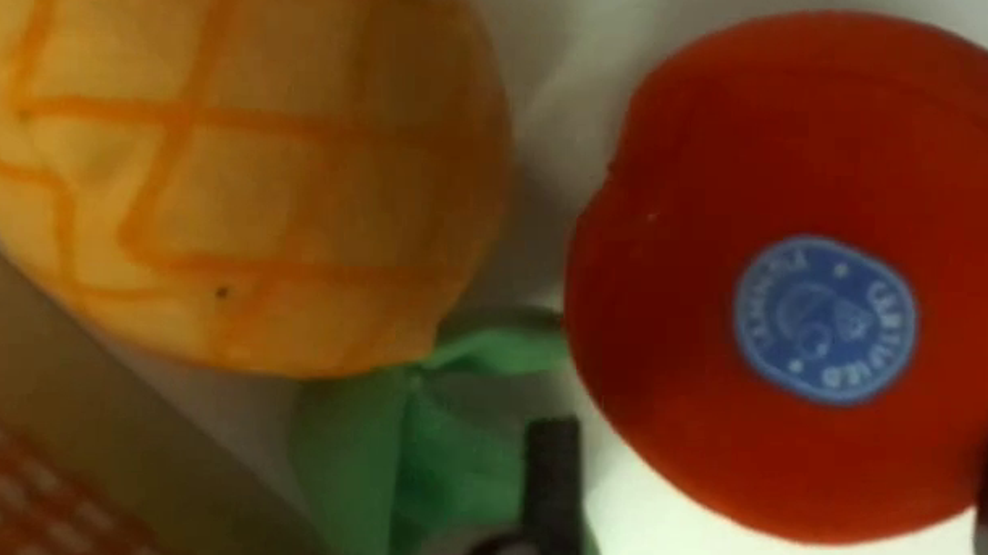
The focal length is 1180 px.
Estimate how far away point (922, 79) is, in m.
0.156
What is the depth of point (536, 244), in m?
0.227
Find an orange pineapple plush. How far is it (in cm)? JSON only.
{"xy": [180, 57], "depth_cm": 14.7}
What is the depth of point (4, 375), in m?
0.199
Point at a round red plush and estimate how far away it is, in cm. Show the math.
Location: (841, 283)
Endpoints: (713, 509), (950, 34)
Span in the image = sqrt((950 - 713)^2 + (509 - 34)^2) = 531 px
Actual span ≈ 7.5 cm
Depth = focal length * actual span / span in the image = 1180 * 7.5 / 531 = 16.7 cm
